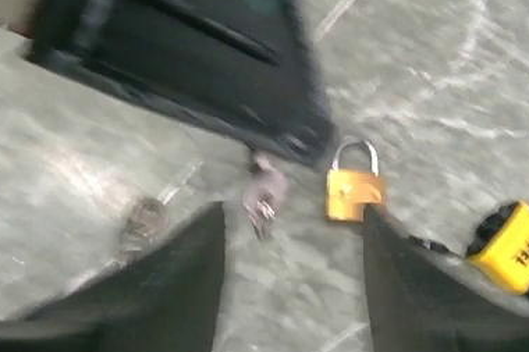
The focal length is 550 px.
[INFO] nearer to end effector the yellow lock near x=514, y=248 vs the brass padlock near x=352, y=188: brass padlock
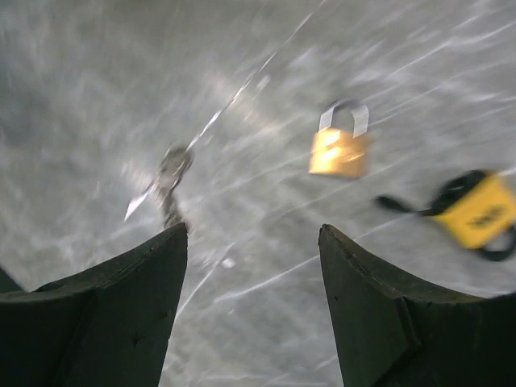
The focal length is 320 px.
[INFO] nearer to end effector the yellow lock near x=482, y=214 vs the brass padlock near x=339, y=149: brass padlock
